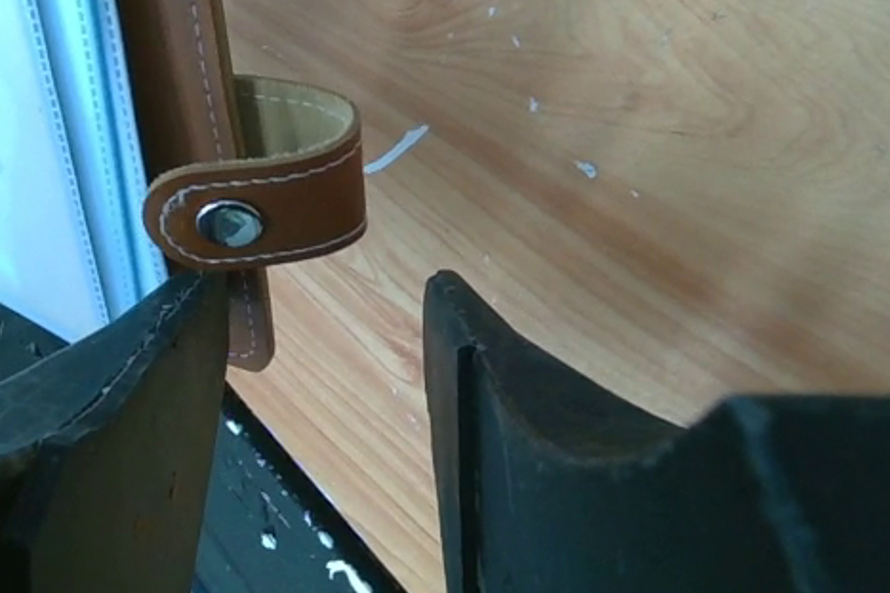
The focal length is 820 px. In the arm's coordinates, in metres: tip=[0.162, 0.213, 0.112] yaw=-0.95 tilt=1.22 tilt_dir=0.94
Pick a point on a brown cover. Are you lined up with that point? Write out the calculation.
Brown cover: pixel (283, 163)
Going straight down, the gripper lands at: (577, 302)
Error right in the image ~ 0.022 m (as if seen from straight overhead; perspective puts the point's pixel left of the landing spot)
Error up in the image ~ 0.013 m
Image right, in the arm's axes = (cos(yaw), sin(yaw)) = (cos(-0.95), sin(-0.95)) = (0.582, -0.813)
Image up, in the arm's axes = (-sin(yaw), cos(yaw)) = (0.813, 0.582)
Move = error right * image right + error up * image up = 0.022 * (0.582, -0.813) + 0.013 * (0.813, 0.582) = (0.023, -0.010) m
Goal = tip + move = (0.162, 0.213) + (0.023, -0.010) = (0.185, 0.203) m
Length of the move = sqrt(0.023**2 + (-0.010)**2) = 0.025 m
Lined up (within 0.02 m)? 0.025 >= 0.02, so no
